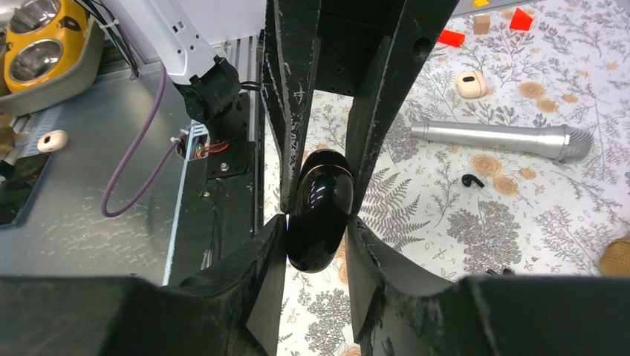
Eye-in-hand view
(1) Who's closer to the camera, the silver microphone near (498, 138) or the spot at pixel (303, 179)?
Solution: spot at pixel (303, 179)
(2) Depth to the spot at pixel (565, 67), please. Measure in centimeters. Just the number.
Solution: 55
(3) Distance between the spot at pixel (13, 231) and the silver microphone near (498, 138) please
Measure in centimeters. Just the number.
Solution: 80
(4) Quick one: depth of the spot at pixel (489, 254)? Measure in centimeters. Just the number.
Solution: 40
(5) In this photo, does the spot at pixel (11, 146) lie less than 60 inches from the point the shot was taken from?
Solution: yep
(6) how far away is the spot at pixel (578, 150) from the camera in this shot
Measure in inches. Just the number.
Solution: 16
